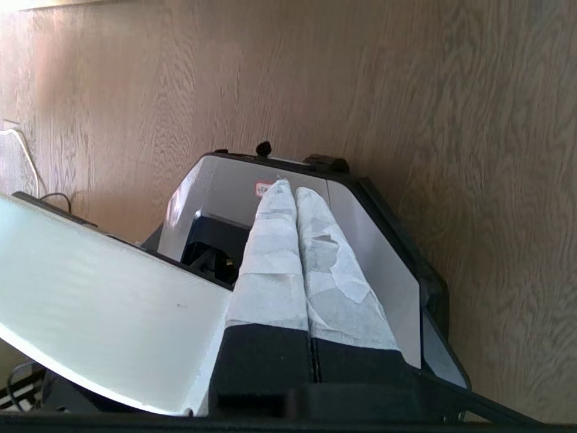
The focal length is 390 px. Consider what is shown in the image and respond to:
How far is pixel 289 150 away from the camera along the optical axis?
813mm

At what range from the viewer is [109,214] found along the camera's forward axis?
1197mm

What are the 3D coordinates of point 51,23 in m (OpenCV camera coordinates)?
(-0.755, -0.616, 1.167)

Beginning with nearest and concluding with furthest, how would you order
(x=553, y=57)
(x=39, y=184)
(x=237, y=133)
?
(x=553, y=57)
(x=237, y=133)
(x=39, y=184)

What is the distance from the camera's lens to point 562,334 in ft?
2.049

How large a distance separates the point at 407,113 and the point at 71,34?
1.048 metres

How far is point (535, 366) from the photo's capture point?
649 mm

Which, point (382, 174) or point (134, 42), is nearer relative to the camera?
point (382, 174)

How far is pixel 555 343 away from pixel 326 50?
626 mm

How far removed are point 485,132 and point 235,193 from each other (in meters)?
0.404

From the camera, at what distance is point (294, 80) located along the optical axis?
0.779m

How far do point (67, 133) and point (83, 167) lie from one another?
0.130 metres

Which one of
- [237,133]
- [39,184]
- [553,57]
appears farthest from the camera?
[39,184]

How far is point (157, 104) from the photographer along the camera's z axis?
3.237 ft

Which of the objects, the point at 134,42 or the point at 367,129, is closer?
the point at 367,129

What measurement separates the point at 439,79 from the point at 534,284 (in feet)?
1.178

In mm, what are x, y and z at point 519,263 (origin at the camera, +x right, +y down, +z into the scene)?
(363, 73, 636)

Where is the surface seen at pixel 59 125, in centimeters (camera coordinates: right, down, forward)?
(-78.1, -31.1, 125.2)

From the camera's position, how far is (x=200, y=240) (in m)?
0.647

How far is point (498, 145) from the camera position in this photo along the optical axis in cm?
62.4

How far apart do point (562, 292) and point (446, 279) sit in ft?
0.525

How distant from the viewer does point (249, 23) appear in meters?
0.809

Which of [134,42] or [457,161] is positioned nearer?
[457,161]
